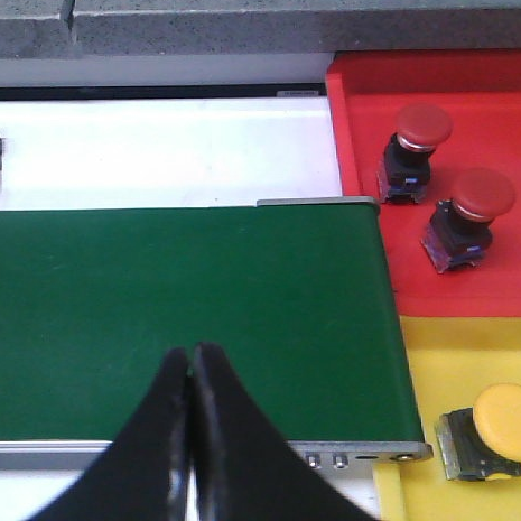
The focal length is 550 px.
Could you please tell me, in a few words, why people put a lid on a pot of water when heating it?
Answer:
To help it boil faster
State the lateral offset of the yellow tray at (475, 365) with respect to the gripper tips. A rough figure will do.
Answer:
right 18 cm
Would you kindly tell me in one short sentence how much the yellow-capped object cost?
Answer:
I'm sorry, but the photo doesn't show its price.
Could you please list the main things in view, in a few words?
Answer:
Green panel, red and yellow areas, capped objects, dark gripper
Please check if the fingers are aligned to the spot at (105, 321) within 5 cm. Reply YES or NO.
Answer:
NO
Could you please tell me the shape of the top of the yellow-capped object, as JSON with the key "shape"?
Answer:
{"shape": "round"}
